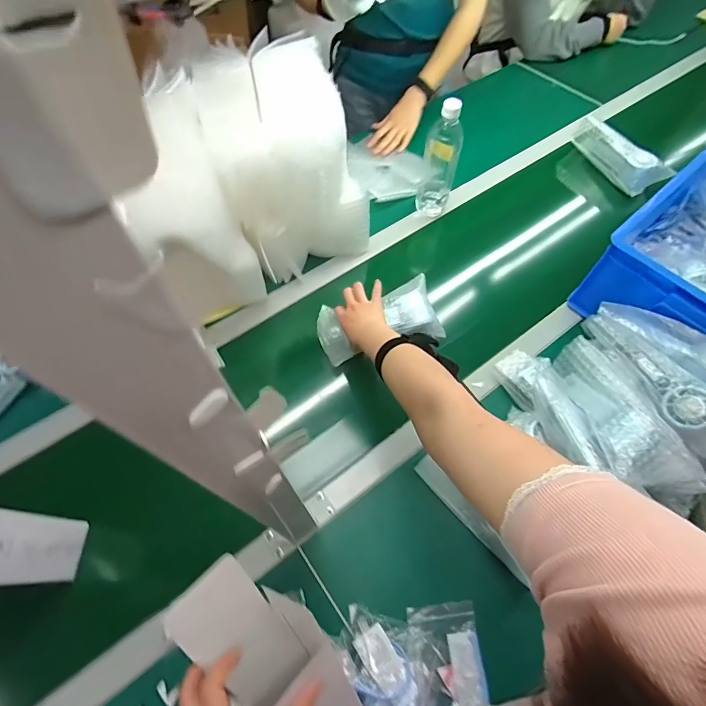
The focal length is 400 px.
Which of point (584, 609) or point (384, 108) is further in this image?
point (384, 108)

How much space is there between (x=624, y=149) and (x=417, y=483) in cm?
84.3

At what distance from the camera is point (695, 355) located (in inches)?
20.97

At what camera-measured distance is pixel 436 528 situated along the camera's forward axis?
548 millimetres

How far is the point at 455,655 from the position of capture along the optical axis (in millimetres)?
481

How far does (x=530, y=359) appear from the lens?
2.118 feet

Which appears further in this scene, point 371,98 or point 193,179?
point 371,98

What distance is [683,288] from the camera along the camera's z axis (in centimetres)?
55.5

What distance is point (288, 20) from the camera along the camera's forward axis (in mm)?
1530

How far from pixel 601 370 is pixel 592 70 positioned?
1.080 metres

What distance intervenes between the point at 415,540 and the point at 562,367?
31.8 cm

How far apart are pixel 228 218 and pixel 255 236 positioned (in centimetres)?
7.2

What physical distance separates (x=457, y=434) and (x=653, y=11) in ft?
6.150

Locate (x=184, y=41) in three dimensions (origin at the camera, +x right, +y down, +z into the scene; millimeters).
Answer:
(-466, -863, 1111)

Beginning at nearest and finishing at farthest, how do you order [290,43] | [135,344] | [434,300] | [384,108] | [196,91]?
[135,344] < [196,91] < [290,43] < [384,108] < [434,300]

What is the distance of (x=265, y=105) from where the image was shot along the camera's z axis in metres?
0.619

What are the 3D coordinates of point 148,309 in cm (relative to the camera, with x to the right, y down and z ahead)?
(-5.3, -1.1, 10.5)

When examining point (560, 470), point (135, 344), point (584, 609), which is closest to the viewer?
point (135, 344)

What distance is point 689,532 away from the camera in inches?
7.67

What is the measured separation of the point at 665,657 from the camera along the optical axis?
14.6 cm

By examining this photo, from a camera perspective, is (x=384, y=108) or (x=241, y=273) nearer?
(x=241, y=273)

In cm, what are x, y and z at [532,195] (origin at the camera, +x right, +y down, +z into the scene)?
(63.8, -56.0, 142.7)

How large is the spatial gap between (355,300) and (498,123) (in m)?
1.182
